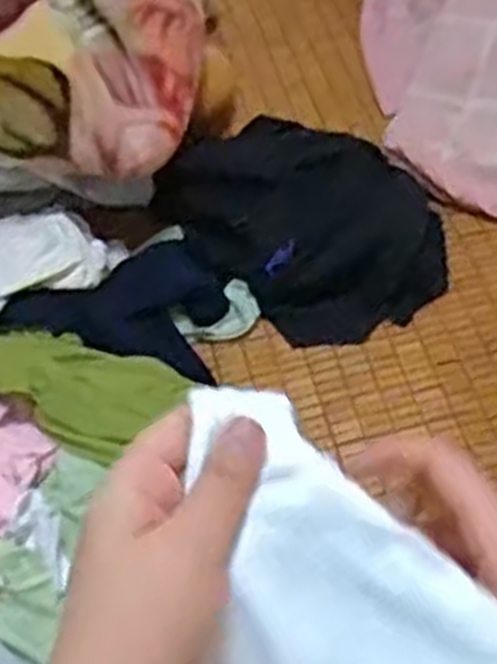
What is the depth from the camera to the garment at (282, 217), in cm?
123.6
